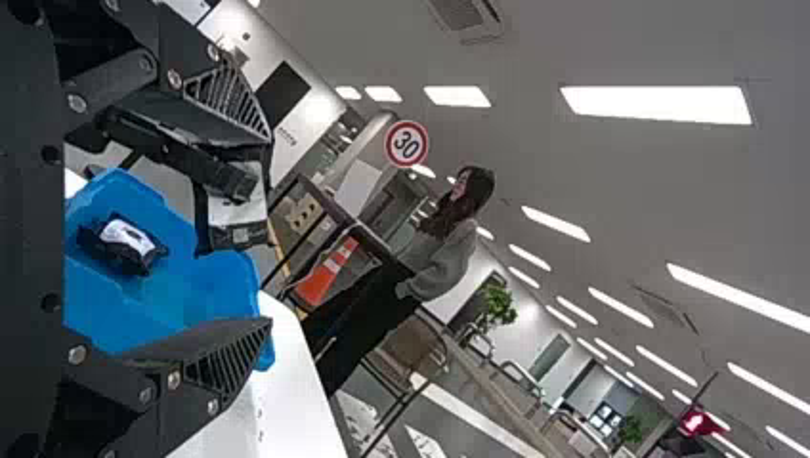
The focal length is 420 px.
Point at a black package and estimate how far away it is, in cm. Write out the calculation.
Position in the image: (117, 243)
Edges: (108, 264), (134, 224)
Span in pixels = √((134 - 108)² + (264 - 224)²) = 48 px
Actual span ≈ 5.6 cm
Depth = focal length · actual span / span in pixels = 420 · 5.6 / 48 = 49.0 cm
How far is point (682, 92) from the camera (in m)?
2.222
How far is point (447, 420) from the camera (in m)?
3.814
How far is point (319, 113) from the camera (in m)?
6.784
